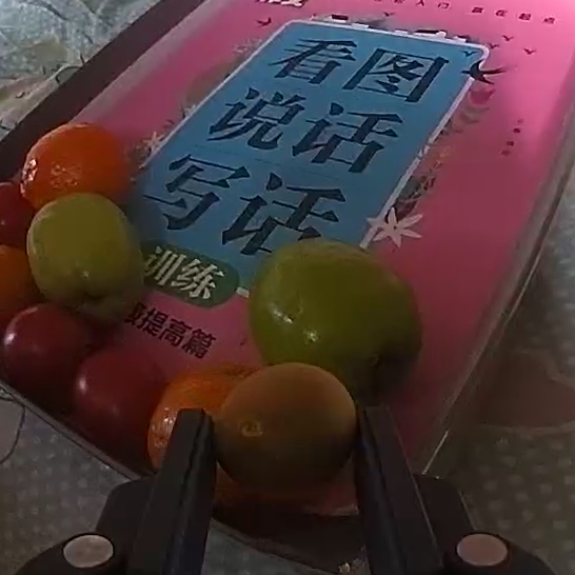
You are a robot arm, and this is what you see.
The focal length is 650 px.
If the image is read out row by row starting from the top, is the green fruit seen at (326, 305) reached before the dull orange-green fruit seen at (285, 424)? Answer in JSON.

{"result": "yes"}

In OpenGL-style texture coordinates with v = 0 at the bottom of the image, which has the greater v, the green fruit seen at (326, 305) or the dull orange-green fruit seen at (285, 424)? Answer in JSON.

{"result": "the green fruit"}

